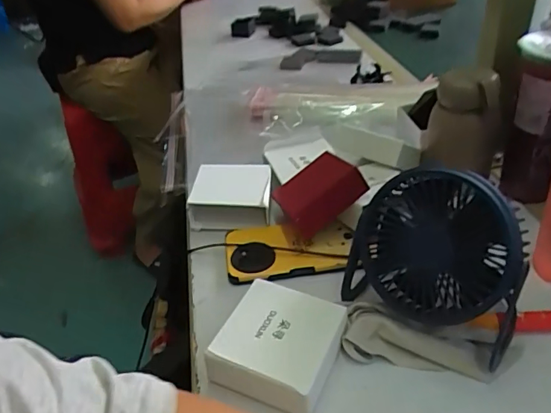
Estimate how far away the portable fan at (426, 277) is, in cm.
40.9
